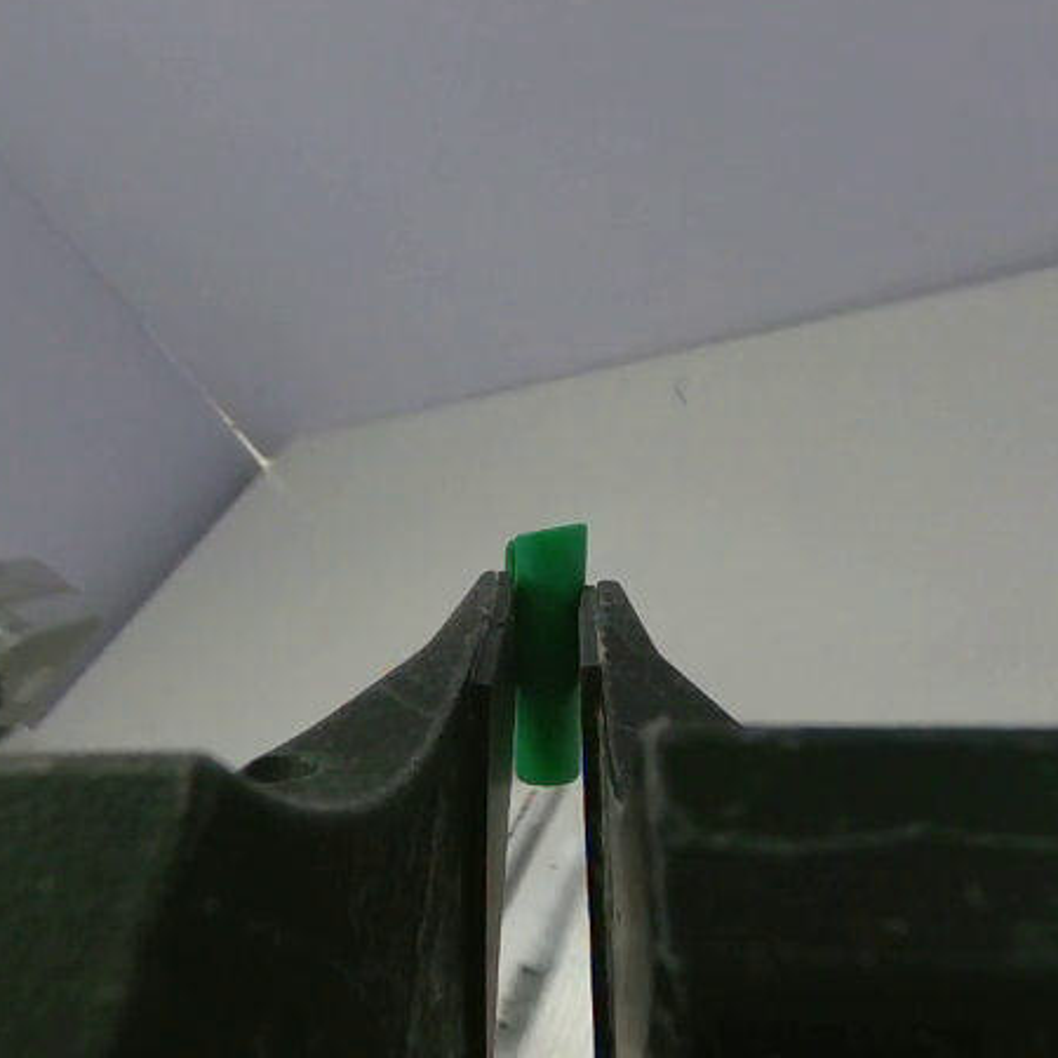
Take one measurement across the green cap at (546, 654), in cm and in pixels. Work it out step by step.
Physical size ≈ 4.1 cm
Edges: (546, 530), (546, 786)
Size in the image = 786 − 530 = 256 px
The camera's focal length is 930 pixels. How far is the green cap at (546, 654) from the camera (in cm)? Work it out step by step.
Depth = focal length × physical size / size in the image = 930 × 4.1 / 256 = 14.9 cm
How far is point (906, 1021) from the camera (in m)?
0.029
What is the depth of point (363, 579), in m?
0.669
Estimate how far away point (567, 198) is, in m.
0.664
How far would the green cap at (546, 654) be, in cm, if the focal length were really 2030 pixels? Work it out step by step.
Depth = focal length × physical size / size in the image = 2030 × 4.1 / 256 = 32.5 cm
